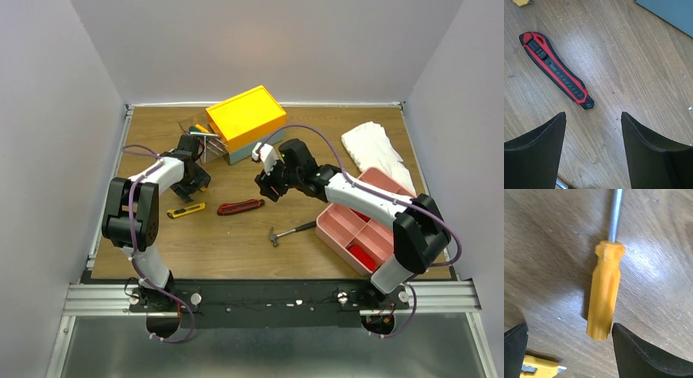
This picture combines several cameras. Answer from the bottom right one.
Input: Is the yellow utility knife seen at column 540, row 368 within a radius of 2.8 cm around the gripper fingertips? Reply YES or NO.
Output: NO
